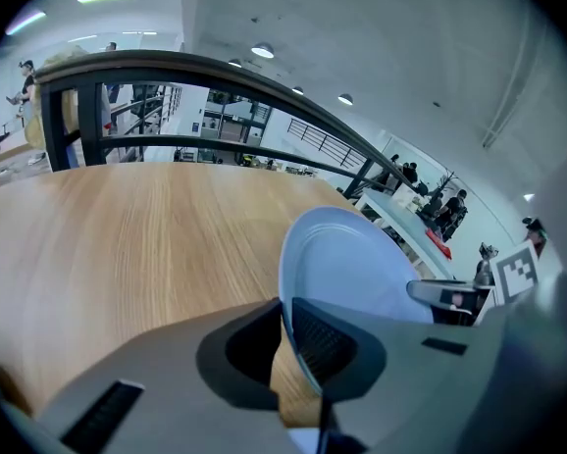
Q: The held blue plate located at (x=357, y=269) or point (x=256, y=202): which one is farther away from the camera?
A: point (x=256, y=202)
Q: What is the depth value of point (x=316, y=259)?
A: approximately 15.8 centimetres
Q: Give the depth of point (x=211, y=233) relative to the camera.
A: approximately 20.2 centimetres
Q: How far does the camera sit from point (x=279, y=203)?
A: approximately 33.1 centimetres
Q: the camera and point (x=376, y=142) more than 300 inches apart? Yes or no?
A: no
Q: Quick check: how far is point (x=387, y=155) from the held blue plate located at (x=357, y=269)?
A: approximately 624.1 centimetres
